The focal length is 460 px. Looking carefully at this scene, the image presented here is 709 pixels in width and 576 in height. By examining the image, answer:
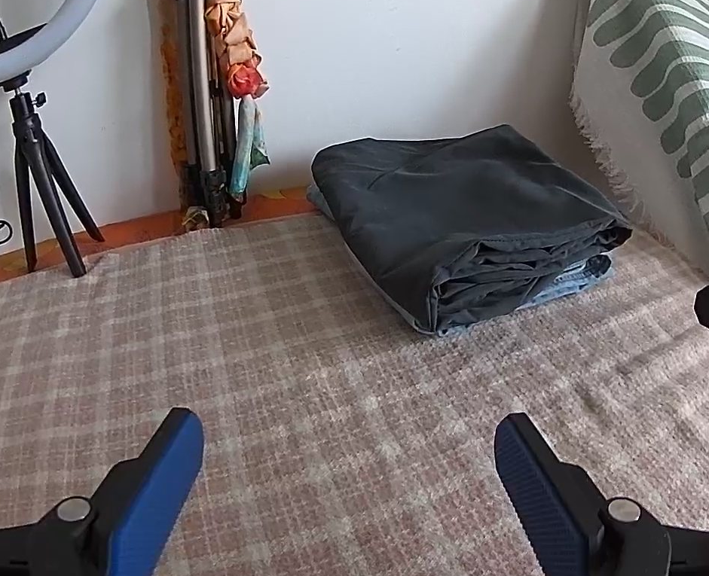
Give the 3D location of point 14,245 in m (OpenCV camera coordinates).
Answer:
(-0.438, -0.056, 0.478)

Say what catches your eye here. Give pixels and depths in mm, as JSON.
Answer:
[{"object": "checked bed cover", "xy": [273, 372], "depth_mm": 338}, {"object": "small tripod", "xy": [38, 153], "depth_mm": 378}, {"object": "colourful cloth", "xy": [236, 35], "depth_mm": 409}]

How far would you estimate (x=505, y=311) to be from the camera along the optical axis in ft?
1.130

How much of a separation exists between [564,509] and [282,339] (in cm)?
31.1

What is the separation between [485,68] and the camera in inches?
23.56

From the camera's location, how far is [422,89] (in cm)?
58.8

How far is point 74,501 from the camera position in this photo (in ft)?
0.227

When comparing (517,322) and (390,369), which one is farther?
(517,322)

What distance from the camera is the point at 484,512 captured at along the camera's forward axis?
0.246 meters

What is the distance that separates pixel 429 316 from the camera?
0.319 m

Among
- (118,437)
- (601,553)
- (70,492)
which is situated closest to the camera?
(601,553)

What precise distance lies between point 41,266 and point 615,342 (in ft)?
2.006

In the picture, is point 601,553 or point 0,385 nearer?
point 601,553

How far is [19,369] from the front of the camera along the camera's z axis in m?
0.323

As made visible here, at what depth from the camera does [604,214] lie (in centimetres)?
35.7

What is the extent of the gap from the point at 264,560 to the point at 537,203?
360 millimetres

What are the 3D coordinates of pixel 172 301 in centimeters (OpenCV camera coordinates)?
(-16.8, 1.2, 40.4)

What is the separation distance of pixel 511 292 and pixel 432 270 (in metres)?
0.082
